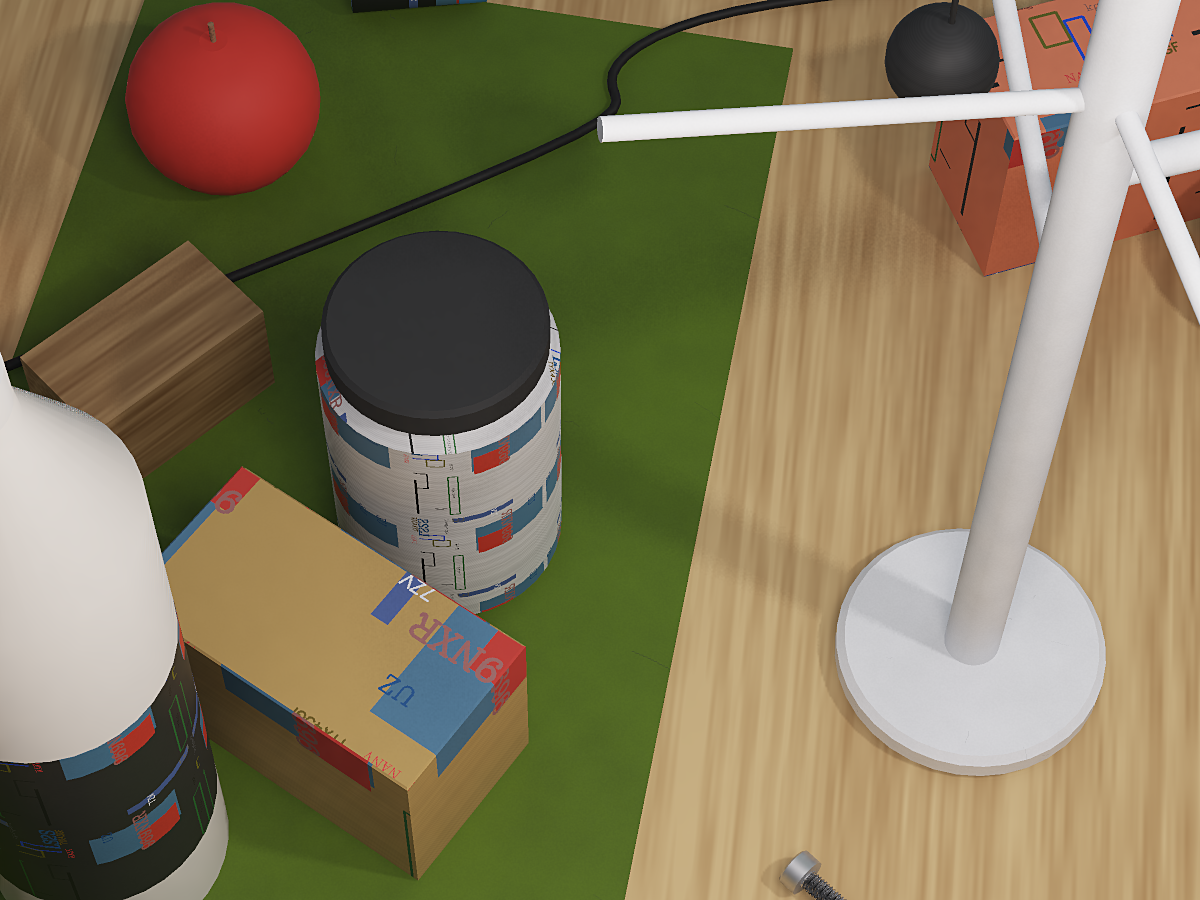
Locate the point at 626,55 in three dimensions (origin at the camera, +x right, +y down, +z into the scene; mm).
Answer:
(12, -176, 1215)

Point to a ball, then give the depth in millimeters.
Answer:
(941, 53), 932 millimeters

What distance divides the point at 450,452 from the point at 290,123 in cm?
23.3

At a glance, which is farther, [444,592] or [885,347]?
[885,347]

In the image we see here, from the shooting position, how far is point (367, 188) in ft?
3.870

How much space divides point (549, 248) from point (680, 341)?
0.239 ft

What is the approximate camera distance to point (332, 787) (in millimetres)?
990

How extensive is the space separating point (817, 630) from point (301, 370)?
0.790 feet

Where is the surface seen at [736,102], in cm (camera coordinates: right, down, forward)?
(6.0, -15.4, 120.7)

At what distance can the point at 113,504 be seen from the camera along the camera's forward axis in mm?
807

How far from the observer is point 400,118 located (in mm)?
1200

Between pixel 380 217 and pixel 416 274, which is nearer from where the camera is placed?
pixel 416 274

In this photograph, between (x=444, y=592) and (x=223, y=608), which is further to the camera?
(x=444, y=592)

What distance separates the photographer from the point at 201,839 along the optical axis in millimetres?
974

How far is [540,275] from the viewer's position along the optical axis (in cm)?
115.6

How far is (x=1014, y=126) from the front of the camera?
1084 mm

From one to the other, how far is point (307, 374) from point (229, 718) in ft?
0.590

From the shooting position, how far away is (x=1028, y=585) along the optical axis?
106.4 centimetres
